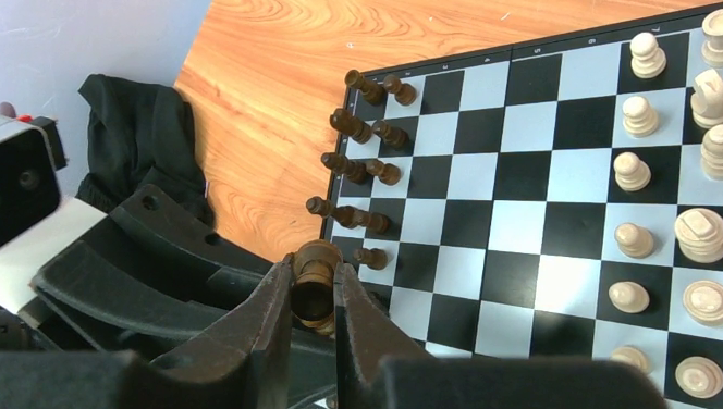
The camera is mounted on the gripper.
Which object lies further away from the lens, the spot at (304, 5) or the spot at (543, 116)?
spot at (304, 5)

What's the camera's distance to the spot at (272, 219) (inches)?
17.5

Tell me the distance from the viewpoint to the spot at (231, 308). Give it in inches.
7.6

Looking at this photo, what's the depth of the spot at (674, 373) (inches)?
8.9

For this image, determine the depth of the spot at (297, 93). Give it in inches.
18.3

